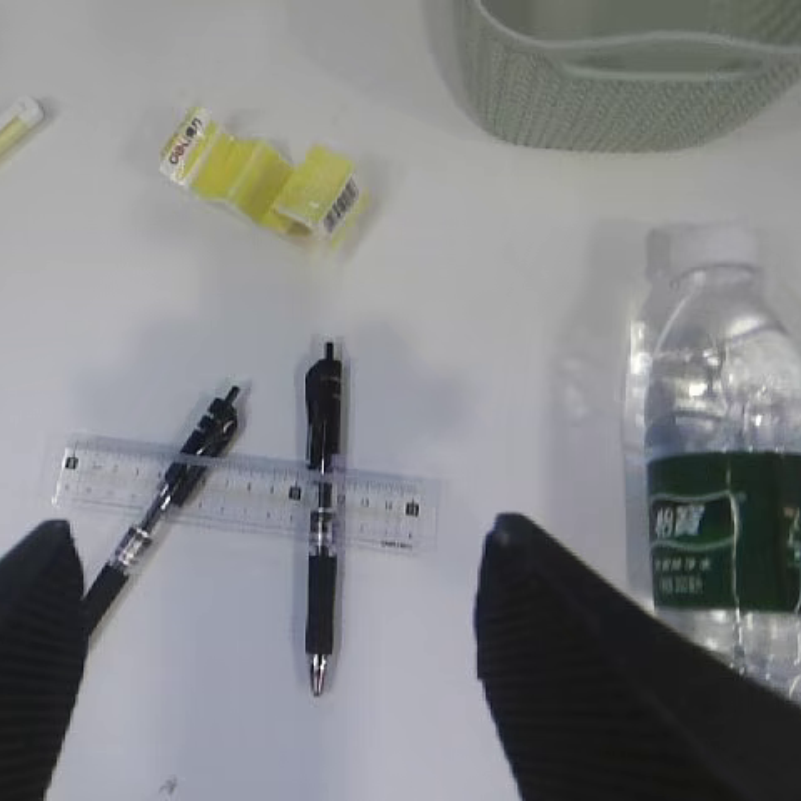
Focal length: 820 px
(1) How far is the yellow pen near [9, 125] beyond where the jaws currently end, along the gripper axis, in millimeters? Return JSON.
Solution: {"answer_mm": 334}
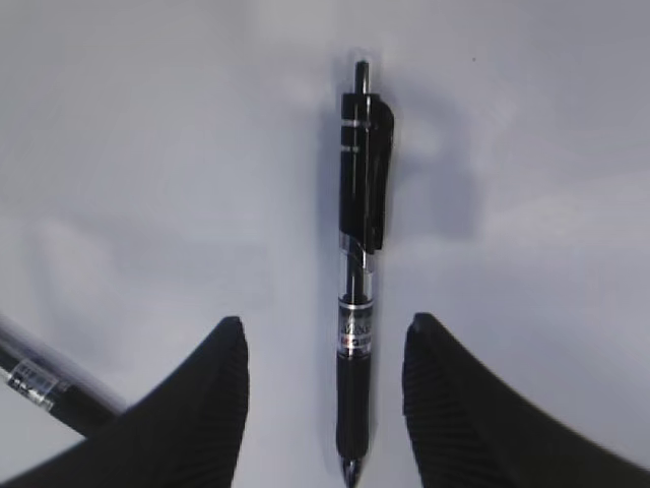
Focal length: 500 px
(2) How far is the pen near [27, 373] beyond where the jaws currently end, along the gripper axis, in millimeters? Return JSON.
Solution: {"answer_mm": 48}
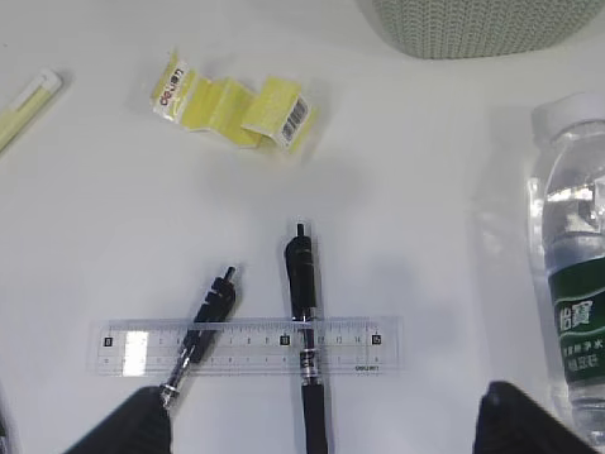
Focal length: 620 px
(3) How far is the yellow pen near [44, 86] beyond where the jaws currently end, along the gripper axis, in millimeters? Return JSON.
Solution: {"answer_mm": 325}
